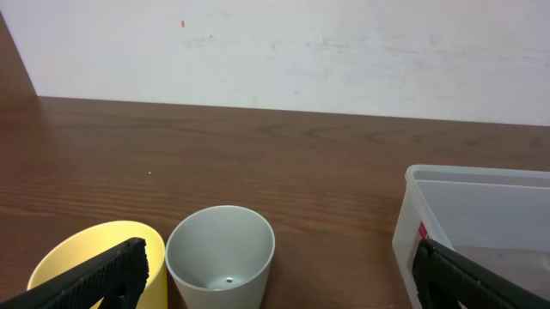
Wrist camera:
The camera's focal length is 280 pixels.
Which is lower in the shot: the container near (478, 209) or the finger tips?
the finger tips
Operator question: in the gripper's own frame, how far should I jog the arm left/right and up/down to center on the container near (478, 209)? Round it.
right: 21 cm / down: 11 cm
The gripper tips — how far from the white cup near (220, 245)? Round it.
17 cm
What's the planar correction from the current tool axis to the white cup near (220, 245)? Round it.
left: 5 cm / down: 11 cm
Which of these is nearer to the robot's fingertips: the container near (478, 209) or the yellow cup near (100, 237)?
the yellow cup
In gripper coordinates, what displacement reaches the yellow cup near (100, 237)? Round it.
left: 14 cm / down: 8 cm / forward: 9 cm
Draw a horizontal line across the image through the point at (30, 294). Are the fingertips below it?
no
